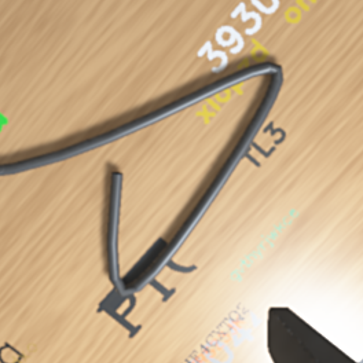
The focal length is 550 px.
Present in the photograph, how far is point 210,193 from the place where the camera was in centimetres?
28.9

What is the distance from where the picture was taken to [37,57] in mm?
267

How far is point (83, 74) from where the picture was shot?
0.892ft

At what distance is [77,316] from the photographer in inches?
11.91

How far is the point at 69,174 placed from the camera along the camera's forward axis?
283 millimetres

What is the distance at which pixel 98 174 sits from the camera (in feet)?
0.935

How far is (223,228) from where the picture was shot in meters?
0.301

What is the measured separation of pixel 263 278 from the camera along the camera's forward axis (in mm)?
311
